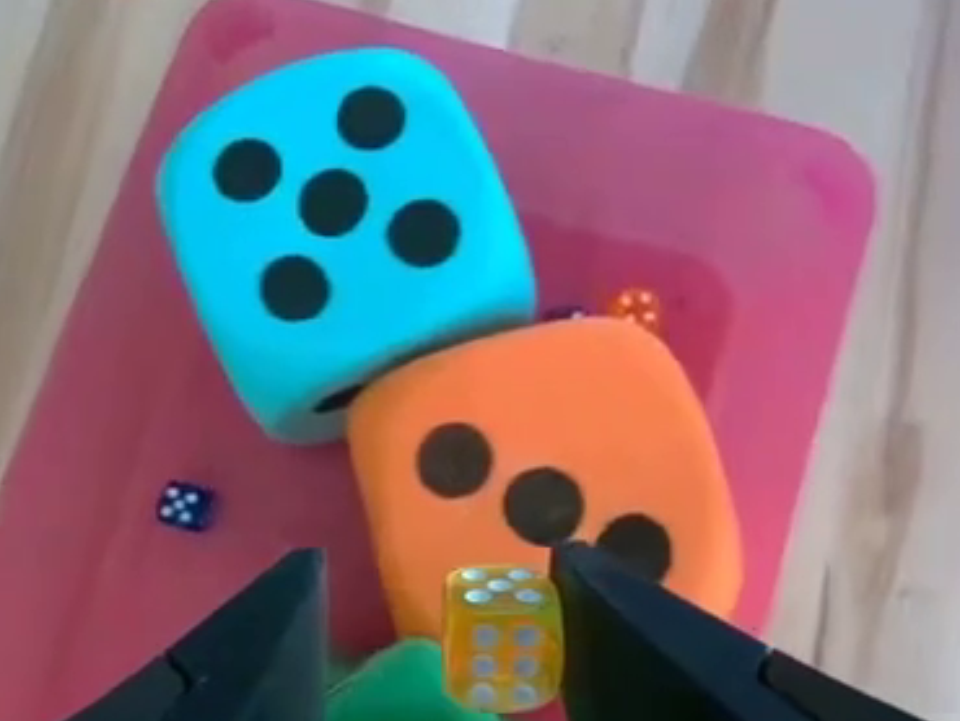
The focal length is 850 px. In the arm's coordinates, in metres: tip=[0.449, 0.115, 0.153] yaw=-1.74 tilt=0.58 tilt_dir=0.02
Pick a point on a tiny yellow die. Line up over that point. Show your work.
Tiny yellow die: pixel (504, 634)
Where the gripper would land: (454, 595)
Gap right in the image ≈ 0.006 m
Gap up in the image ≈ -0.004 m
Image right, in the arm's axes = (cos(yaw), sin(yaw)) = (cos(-1.74), sin(-1.74)) = (-0.168, -0.986)
Image up, in the arm's axes = (-sin(yaw), cos(yaw)) = (0.986, -0.168)
Move = gap right · image right + gap up · image up = 0.006 · (-0.168, -0.986) + (-0.004) · (0.986, -0.168) = (-0.005, -0.005) m
New position = tip + move = (0.449, 0.115) + (-0.005, -0.005) = (0.444, 0.110) m
Length of the move = √((-0.005)² + (-0.005)²) = 0.007 m
Lined up already (within 0.02 m)? 0.007 < 0.02, so yes
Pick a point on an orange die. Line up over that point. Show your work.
Orange die: pixel (548, 494)
Where the gripper would land: (454, 595)
Gap right in the image ≈ 0.018 m
Gap up in the image ≈ 0.025 m
Image right, in the arm's axes = (cos(yaw), sin(yaw)) = (cos(-1.74), sin(-1.74)) = (-0.168, -0.986)
Image up, in the arm's axes = (-sin(yaw), cos(yaw)) = (0.986, -0.168)
Move = gap right · image right + gap up · image up = 0.018 · (-0.168, -0.986) + 0.025 · (0.986, -0.168) = (0.022, -0.022) m
New position = tip + move = (0.449, 0.115) + (0.022, -0.022) = (0.471, 0.093) m
Length of the move = √(0.022² + (-0.022)²) = 0.031 m
Lined up already (within 0.02 m)? 0.031 ≥ 0.02, so no
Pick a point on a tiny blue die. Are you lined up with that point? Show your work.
Tiny blue die: pixel (177, 507)
Where the gripper would land: (454, 595)
Gap right in the image ≈ -0.091 m
Gap up in the image ≈ 0.034 m
Image right, in the arm's axes = (cos(yaw), sin(yaw)) = (cos(-1.74), sin(-1.74)) = (-0.168, -0.986)
Image up, in the arm's axes = (-sin(yaw), cos(yaw)) = (0.986, -0.168)
Move = gap right · image right + gap up · image up = -0.091 · (-0.168, -0.986) + 0.034 · (0.986, -0.168) = (0.049, 0.084) m
New position = tip + move = (0.449, 0.115) + (0.049, 0.084) = (0.498, 0.199) m
Length of the move = √(0.049² + 0.084²) = 0.097 m
Lined up (within 0.02 m)? 0.097 ≥ 0.02, so no
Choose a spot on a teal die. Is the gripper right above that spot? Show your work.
Teal die: pixel (328, 234)
Where the gripper would land: (454, 595)
Gap right in the image ≈ -0.031 m
Gap up in the image ≈ 0.088 m
Image right, in the arm's axes = (cos(yaw), sin(yaw)) = (cos(-1.74), sin(-1.74)) = (-0.168, -0.986)
Image up, in the arm's axes = (-sin(yaw), cos(yaw)) = (0.986, -0.168)
Move = gap right · image right + gap up · image up = -0.031 · (-0.168, -0.986) + 0.088 · (0.986, -0.168) = (0.092, 0.016) m
New position = tip + move = (0.449, 0.115) + (0.092, 0.016) = (0.541, 0.131) m
Length of the move = √(0.092² + 0.016²) = 0.093 m
Lined up (within 0.02 m)? 0.093 ≥ 0.02, so no
